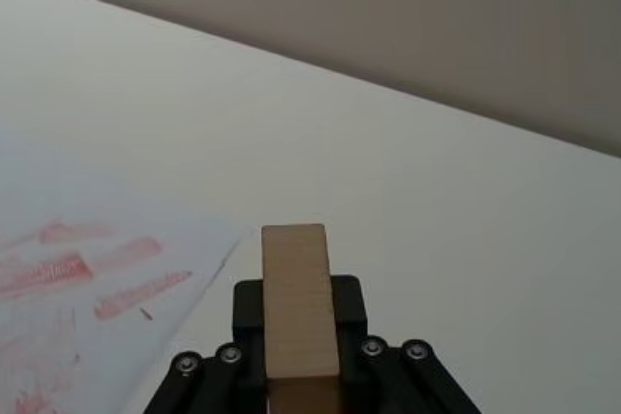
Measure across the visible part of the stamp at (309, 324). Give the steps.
Physical size: about 1.7 cm
Edge pixels: (264, 327), (335, 323)
Size in pixels = sqrt((335 - 264)^2 + (327 - 323)^2) = 71 px
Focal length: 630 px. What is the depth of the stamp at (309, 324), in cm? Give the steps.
Distance from the camera = focal length * physical size / size in pixels = 630 * 1.7 / 71 = 15.1 cm
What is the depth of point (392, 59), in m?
0.40
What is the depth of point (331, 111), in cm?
35.9
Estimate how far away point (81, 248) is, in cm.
27.1
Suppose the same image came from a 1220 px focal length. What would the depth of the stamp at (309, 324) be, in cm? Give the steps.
Distance from the camera = focal length * physical size / size in pixels = 1220 * 1.7 / 71 = 29.2 cm
